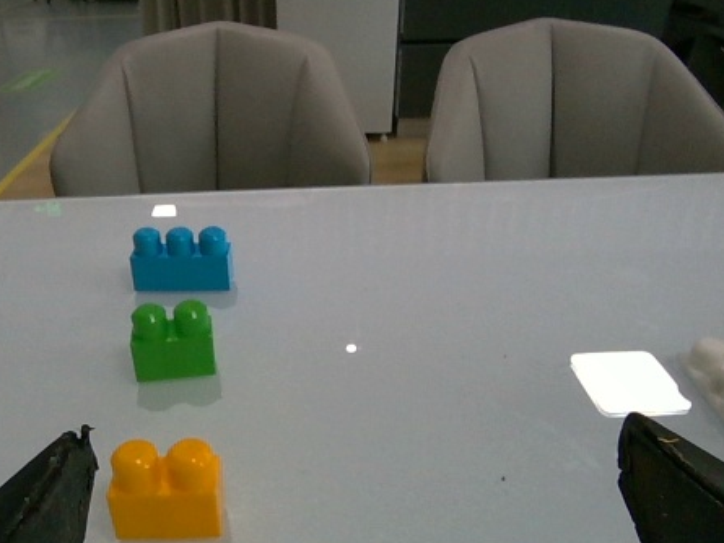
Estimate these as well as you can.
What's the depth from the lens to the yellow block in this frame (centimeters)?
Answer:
36.9
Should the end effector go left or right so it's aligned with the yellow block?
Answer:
left
